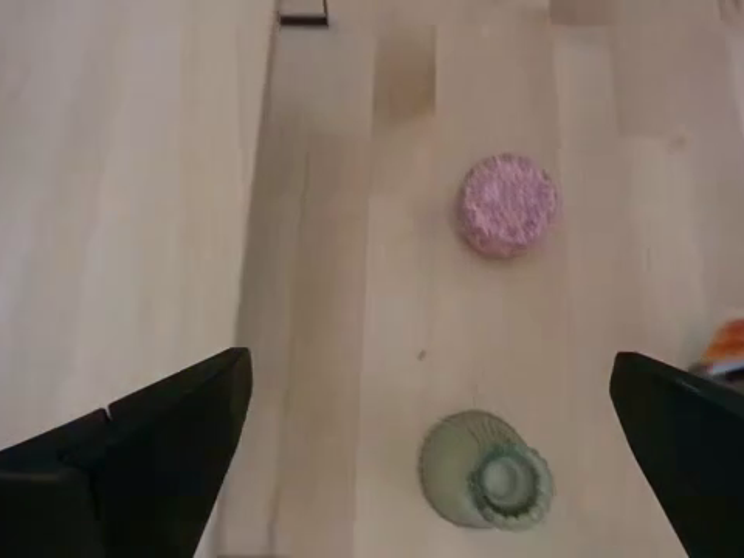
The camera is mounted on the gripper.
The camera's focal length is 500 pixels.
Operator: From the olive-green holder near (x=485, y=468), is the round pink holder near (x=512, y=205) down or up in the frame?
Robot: Up
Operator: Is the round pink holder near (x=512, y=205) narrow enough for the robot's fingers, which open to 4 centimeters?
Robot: Nope
